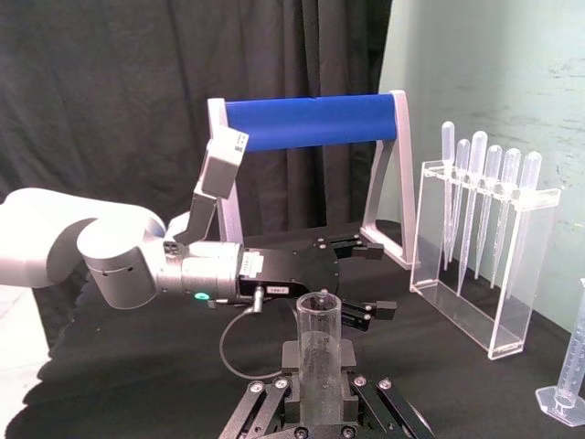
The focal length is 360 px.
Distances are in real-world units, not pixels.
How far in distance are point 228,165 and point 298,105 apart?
28.6 cm

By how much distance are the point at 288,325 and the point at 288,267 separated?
5.78 inches

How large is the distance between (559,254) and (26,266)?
877 mm

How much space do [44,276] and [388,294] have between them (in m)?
0.423

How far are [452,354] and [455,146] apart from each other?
2.372 feet

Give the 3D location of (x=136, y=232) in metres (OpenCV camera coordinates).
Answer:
(-0.147, 0.007, 0.331)

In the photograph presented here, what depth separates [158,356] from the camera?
426mm

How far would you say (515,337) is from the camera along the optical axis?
398 millimetres

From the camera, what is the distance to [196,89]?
3.591 feet

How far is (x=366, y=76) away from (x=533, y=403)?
0.745 m

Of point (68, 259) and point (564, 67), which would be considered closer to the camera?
point (68, 259)

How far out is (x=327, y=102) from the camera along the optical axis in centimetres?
52.3

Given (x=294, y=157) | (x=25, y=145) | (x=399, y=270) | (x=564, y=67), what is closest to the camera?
(x=399, y=270)

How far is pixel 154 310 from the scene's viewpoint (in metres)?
0.514

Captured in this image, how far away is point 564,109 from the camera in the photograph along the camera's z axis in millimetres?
676

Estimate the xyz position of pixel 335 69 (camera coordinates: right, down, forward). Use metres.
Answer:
(0.089, -0.357, 0.818)

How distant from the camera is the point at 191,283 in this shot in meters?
0.341

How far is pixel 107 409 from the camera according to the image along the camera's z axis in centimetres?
35.7

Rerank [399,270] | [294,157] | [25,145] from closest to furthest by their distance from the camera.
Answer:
[399,270]
[294,157]
[25,145]

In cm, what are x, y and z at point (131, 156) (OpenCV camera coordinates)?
(-53.4, -22.1, 115.8)

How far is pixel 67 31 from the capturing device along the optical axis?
1.024 metres

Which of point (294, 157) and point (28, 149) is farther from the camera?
point (28, 149)
